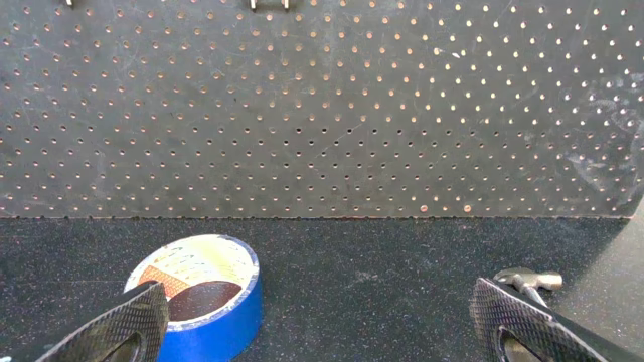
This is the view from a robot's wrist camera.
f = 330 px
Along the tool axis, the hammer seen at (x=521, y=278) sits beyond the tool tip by 0.142 m.
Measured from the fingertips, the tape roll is 0.212 m away.
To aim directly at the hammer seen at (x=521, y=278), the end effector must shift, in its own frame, down.
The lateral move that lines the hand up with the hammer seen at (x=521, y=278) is 0.172 m right.
